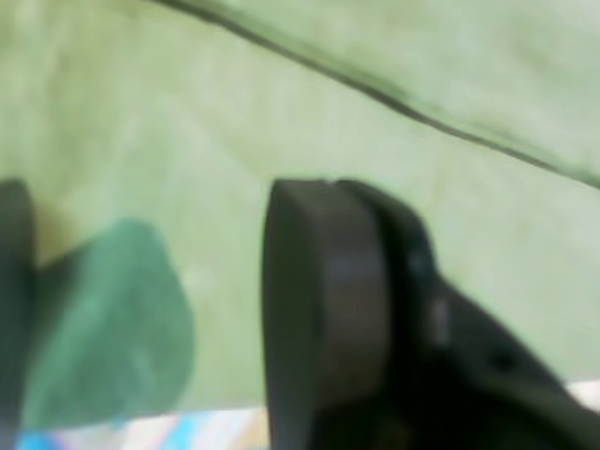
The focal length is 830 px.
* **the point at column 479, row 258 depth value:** 195 mm
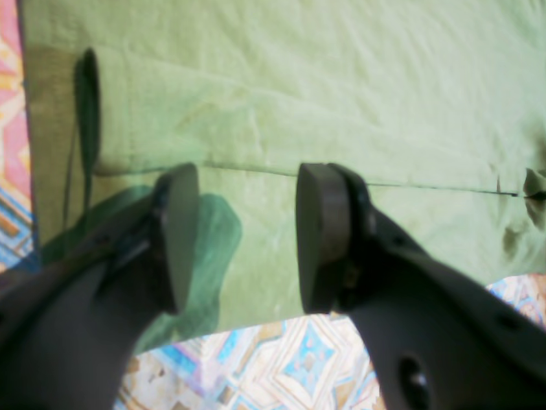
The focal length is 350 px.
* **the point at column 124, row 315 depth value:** 84 mm
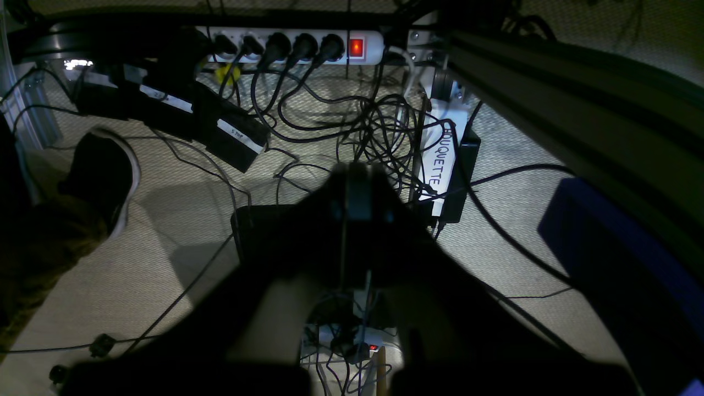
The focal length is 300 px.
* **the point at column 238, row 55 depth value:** 515 mm
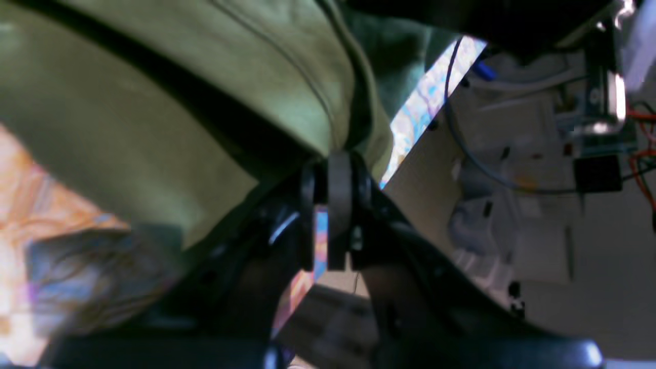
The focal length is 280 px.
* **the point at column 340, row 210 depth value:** 94 mm
